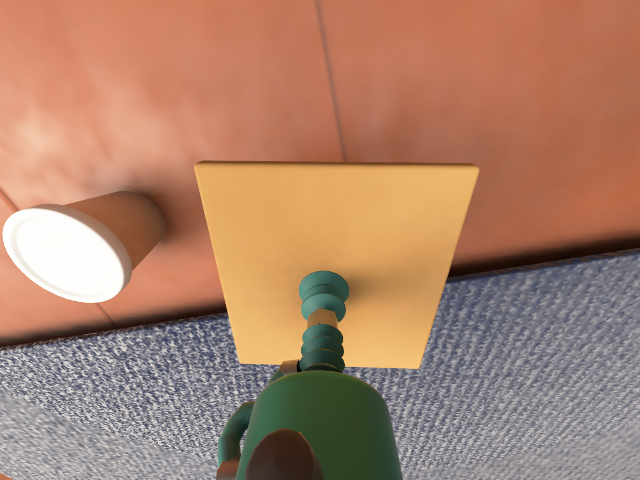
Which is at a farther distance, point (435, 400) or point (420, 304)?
point (435, 400)

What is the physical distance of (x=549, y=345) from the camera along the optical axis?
0.817 ft

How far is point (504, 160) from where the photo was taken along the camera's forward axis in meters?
0.19

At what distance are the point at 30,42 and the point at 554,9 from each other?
0.34 metres

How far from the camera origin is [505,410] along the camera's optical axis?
305 mm

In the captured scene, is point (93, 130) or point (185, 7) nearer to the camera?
point (185, 7)

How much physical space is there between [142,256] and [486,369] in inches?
13.94

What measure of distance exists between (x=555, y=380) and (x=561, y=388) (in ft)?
0.06

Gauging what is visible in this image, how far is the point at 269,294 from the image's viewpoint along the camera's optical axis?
12.4 centimetres

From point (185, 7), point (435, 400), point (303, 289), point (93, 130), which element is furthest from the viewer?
point (435, 400)

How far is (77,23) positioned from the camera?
161 mm

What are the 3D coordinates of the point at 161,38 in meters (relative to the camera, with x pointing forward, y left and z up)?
(0.163, 0.104, 0.133)

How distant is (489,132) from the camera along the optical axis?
18.4cm

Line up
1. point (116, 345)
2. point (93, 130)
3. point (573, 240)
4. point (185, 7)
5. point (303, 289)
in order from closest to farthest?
point (303, 289), point (185, 7), point (93, 130), point (573, 240), point (116, 345)

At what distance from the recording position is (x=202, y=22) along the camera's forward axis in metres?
0.16

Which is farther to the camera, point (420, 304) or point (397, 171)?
point (420, 304)

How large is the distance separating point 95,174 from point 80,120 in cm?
4.1

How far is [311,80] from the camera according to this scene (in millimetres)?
172

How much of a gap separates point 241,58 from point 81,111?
0.425ft

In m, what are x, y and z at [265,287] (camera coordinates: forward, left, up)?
(0.122, 0.027, -0.023)

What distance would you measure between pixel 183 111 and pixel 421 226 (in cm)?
18.7

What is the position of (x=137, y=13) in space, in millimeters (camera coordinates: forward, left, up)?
(158, 116, 144)

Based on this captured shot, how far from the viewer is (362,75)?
170 mm
